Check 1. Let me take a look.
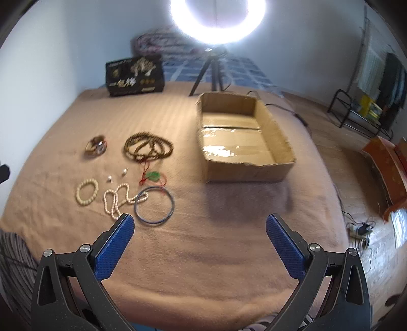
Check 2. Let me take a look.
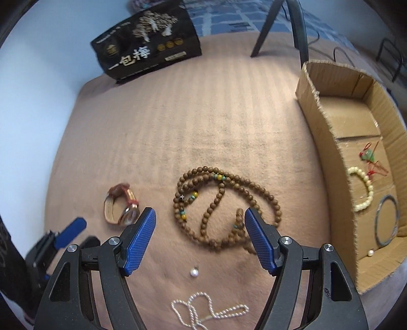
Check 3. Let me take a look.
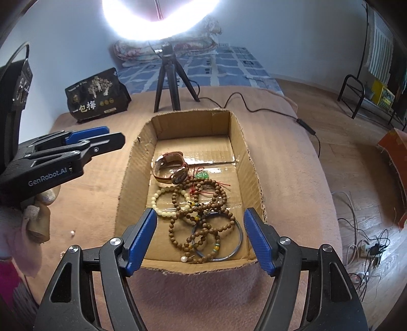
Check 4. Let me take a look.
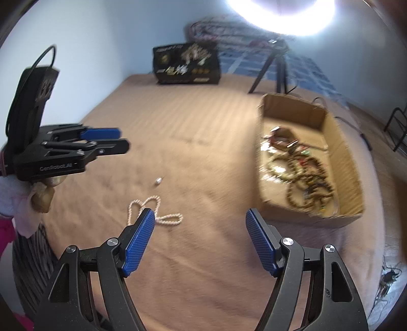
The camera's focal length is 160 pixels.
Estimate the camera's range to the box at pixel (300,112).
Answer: The box at pixel (300,112) sits 0.290 m from the camera.
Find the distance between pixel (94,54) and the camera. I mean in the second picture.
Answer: Pixel (94,54) has a depth from the camera of 0.412 m.
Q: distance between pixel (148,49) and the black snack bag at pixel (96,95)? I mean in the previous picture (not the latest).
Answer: The actual distance between pixel (148,49) and the black snack bag at pixel (96,95) is close to 0.714 m.
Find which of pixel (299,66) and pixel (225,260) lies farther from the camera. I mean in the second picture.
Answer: In terms of distance to the camera, between pixel (299,66) and pixel (225,260) the larger belongs to pixel (299,66).
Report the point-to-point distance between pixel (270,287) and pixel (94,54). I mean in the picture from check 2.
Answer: The Euclidean distance from pixel (270,287) to pixel (94,54) measures 0.863 m.
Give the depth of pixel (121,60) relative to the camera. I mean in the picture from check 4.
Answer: Relative to the camera, pixel (121,60) sits at a depth of 0.542 m.
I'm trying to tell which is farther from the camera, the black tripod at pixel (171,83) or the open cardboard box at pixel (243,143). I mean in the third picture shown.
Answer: For the black tripod at pixel (171,83) versus the open cardboard box at pixel (243,143), the deeper object is the black tripod.
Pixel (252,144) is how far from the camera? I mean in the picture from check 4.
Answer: The depth of pixel (252,144) is 0.291 m.
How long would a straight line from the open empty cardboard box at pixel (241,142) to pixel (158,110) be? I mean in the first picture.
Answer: Taking depth into account, the open empty cardboard box at pixel (241,142) and pixel (158,110) are 0.277 m apart.
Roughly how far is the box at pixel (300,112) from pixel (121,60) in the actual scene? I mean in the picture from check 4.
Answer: The distance from the box at pixel (300,112) to pixel (121,60) is 0.756 m.
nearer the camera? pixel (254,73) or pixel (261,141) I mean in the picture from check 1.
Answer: Between pixel (261,141) and pixel (254,73), the nearer to the camera turns out to be pixel (261,141).
